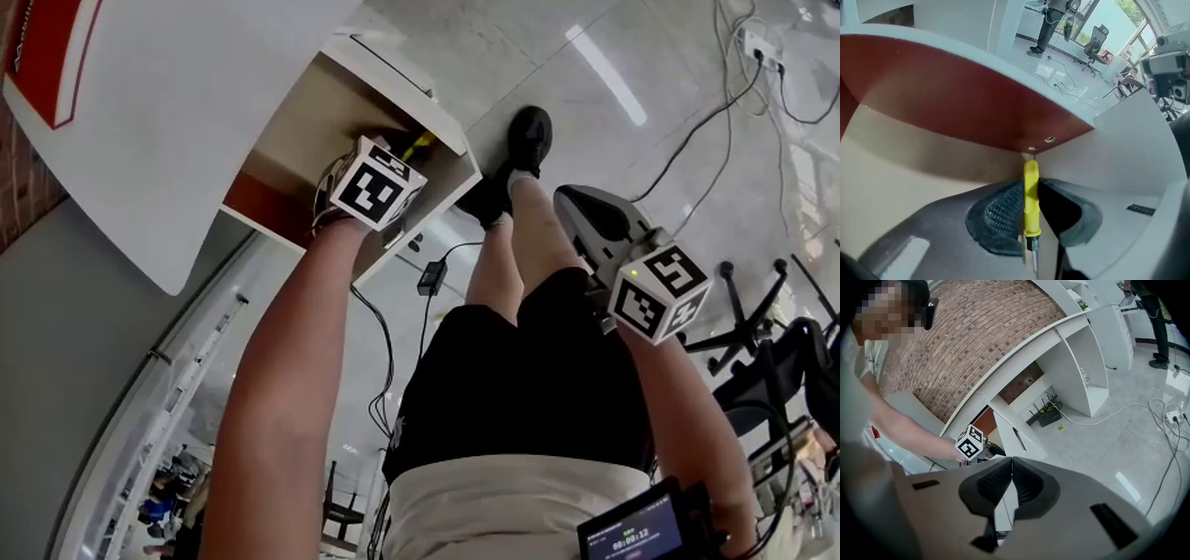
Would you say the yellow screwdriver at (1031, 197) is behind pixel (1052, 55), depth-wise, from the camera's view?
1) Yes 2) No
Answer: 2
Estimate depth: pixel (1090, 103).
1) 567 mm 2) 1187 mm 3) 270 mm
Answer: 2
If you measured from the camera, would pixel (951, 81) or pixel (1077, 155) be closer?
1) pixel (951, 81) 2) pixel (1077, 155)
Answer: 1
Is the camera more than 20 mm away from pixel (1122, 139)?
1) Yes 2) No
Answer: 1
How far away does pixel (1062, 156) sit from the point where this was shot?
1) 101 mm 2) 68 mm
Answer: 1
